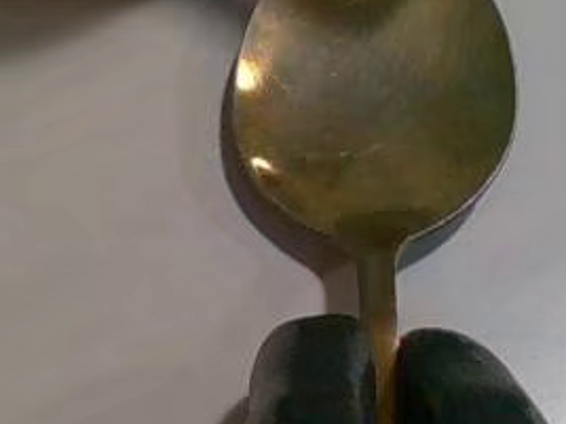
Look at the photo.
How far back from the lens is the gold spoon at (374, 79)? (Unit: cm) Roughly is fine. 13 cm
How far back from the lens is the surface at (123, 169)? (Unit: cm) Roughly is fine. 13 cm
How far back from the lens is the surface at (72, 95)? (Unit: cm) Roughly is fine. 14 cm
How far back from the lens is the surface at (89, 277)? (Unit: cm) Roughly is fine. 12 cm
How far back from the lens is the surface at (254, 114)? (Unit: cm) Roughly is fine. 13 cm
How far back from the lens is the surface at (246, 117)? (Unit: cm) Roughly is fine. 13 cm
